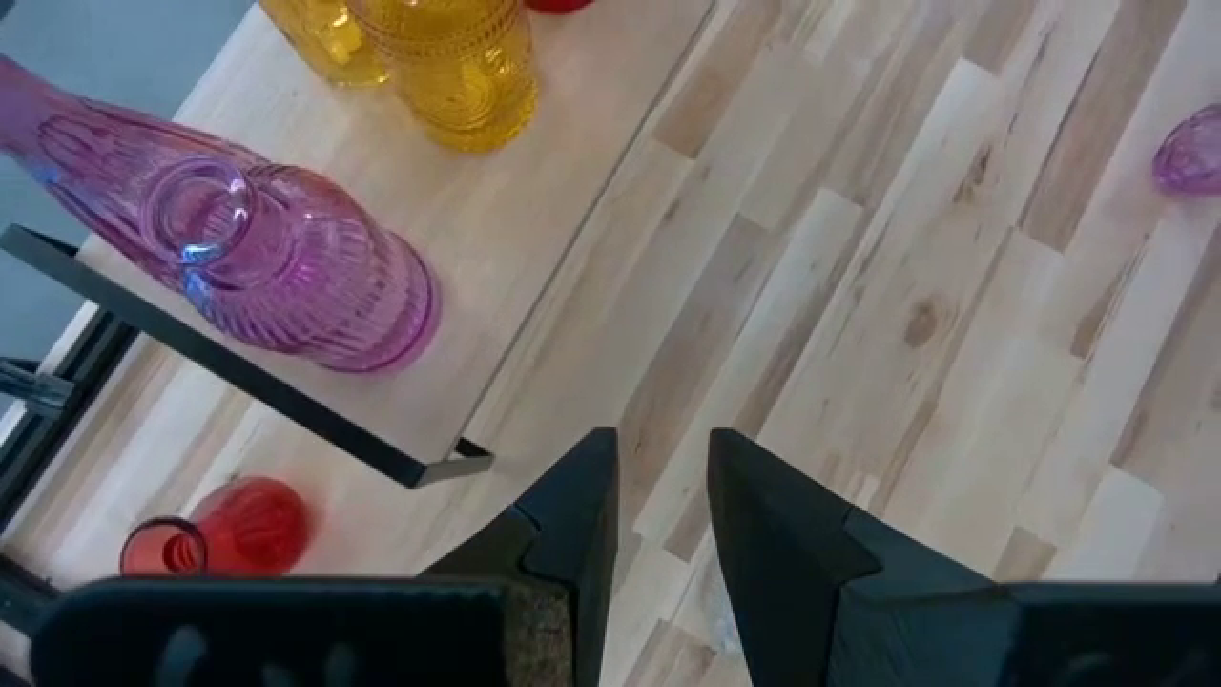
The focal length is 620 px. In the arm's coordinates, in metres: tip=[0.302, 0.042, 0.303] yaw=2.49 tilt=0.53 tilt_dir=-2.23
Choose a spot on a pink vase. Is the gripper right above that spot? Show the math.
Pink vase: at (235, 226)
Where the gripper would land: (629, 462)
Offset right in the image: about -0.113 m
Offset up in the image: about 0.062 m
Image right, in the arm's axes = (cos(yaw), sin(yaw)) = (cos(2.49), sin(2.49)) = (-0.795, 0.606)
Image up, in the arm's axes = (-sin(yaw), cos(yaw)) = (-0.606, -0.795)
Move = offset right * image right + offset up * image up = -0.113 * (-0.795, 0.606) + 0.062 * (-0.606, -0.795) = (0.052, -0.118) m
New position = tip + move = (0.302, 0.042) + (0.052, -0.118) = (0.354, -0.076) m
Distance to move = sqrt(0.052^2 + (-0.118)^2) = 0.129 m
Lined up (within 0.02 m)? 0.129 >= 0.02, so no
